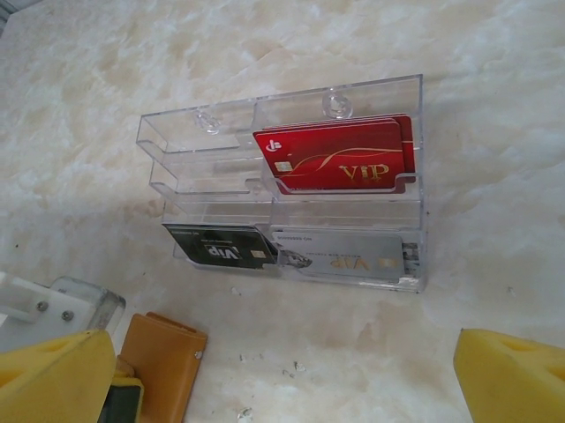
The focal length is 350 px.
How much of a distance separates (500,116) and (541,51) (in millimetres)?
59

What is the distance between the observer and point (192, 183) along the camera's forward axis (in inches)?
13.26

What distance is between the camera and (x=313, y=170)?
8.76 inches

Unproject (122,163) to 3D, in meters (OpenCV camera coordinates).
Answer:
(-0.189, -0.061, 0.408)

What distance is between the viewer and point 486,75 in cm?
26.6

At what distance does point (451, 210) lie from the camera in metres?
0.246

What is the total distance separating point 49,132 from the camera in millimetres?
494

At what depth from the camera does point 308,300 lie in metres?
0.267

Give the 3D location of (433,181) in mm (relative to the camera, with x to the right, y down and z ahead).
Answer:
(112, -25, 257)

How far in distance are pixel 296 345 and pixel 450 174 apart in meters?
0.172

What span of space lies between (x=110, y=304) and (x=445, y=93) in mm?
286

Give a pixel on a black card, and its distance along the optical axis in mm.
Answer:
[216,248], 280 mm

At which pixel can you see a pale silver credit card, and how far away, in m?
[344, 263], 0.241 m

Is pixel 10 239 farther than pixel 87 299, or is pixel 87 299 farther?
pixel 10 239

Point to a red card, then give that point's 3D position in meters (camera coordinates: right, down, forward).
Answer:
(335, 159), at (0.032, -0.034, 0.210)

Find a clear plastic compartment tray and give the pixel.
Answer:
[203,141]

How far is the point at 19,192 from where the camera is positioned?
47.7cm

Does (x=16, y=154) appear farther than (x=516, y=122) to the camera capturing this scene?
Yes

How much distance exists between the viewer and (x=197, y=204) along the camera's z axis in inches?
13.25

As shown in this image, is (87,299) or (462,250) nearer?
(87,299)

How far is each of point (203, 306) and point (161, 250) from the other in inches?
3.04
